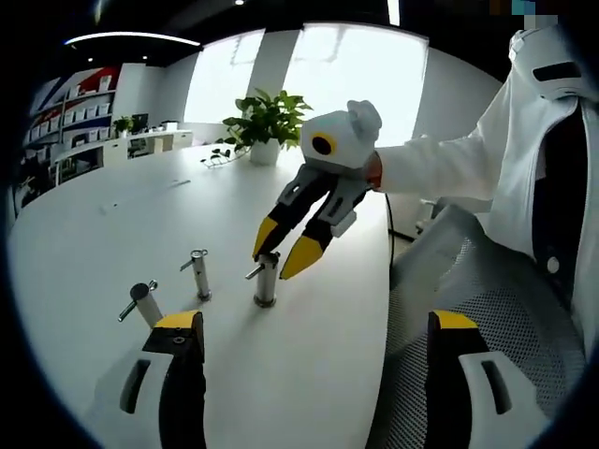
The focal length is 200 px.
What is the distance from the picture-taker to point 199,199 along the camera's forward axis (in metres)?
0.407

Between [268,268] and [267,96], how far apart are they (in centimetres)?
82.5

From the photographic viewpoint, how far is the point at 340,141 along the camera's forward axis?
0.581ft

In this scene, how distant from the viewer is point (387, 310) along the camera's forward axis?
0.245 m

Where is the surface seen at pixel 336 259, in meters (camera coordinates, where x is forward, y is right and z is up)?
(0.328, 0.040, -0.052)

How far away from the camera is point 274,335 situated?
0.594ft

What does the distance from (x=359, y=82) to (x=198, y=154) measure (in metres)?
2.154

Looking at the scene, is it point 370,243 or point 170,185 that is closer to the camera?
point 370,243

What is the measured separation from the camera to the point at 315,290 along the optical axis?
255mm

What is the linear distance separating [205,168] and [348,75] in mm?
2319

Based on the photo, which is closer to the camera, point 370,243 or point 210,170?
point 370,243

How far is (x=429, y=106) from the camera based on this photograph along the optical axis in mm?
1718

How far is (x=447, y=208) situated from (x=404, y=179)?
12.0 cm

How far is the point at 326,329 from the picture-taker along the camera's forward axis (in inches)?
7.93

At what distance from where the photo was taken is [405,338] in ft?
0.706

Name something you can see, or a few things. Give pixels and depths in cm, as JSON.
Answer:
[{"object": "white sleeve", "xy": [439, 159], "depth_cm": 22.4}, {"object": "potted plant", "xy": [268, 117], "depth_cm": 72.5}]

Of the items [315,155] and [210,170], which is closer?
[315,155]

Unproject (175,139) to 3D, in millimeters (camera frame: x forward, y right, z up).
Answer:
(2237, -2070, 1336)
